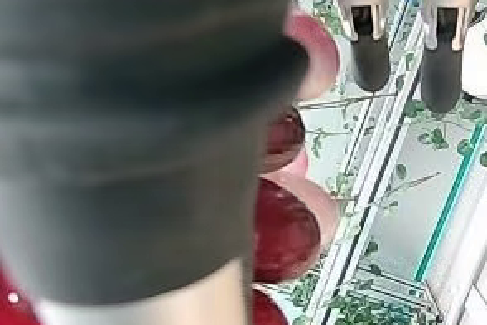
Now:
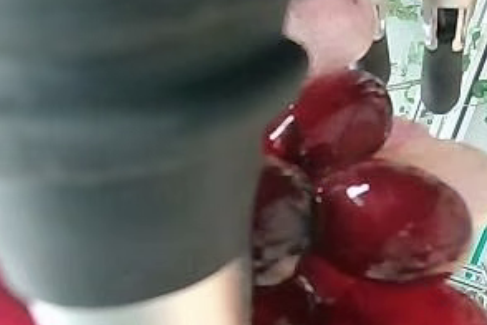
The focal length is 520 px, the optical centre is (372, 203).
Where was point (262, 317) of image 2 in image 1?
hidden
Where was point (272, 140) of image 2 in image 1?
hidden
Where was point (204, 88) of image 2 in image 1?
on the gripper
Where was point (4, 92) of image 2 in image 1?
on the gripper
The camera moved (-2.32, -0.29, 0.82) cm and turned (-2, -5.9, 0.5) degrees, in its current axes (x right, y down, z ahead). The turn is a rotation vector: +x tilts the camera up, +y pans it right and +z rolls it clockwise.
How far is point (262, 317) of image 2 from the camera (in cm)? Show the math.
In image 1: hidden, so can't triangulate
Depth by eye ≈ 10.4 cm
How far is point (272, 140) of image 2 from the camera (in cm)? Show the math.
In image 1: hidden, so can't triangulate
Depth by eye ≈ 11.5 cm
